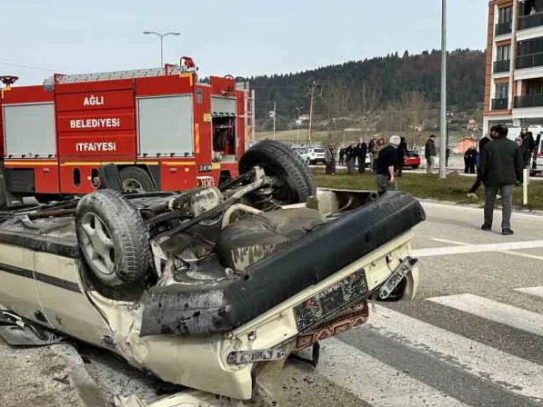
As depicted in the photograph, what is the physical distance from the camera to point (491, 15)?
54400 mm

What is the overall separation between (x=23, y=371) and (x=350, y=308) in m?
2.15

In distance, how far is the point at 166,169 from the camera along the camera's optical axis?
1374cm

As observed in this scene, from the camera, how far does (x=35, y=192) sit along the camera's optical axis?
1537cm

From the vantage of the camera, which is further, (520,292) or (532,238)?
(532,238)

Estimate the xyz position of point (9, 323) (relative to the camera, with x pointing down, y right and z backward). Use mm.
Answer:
(952, -2063, -4971)

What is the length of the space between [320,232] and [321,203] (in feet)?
3.80

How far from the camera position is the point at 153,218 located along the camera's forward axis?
4037mm

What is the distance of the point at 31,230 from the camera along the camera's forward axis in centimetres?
461

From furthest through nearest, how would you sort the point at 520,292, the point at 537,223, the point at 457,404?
the point at 537,223, the point at 520,292, the point at 457,404

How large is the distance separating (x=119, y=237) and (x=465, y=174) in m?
27.3

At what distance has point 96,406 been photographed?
357cm

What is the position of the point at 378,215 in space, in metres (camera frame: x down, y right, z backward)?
(0.07, 0.56, -3.55)

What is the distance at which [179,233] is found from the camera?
13.0ft

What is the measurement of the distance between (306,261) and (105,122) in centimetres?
1186

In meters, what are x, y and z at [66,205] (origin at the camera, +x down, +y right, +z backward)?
(0.02, -1.69, -5.29)

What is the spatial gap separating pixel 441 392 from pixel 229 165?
11.2 m

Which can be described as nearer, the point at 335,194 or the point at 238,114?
the point at 335,194

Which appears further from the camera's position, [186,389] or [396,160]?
[396,160]

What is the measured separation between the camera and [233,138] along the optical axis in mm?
15169

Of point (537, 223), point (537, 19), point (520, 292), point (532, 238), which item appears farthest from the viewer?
point (537, 19)

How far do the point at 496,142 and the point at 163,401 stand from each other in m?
8.90

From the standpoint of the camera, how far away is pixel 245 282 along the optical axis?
3.01 meters
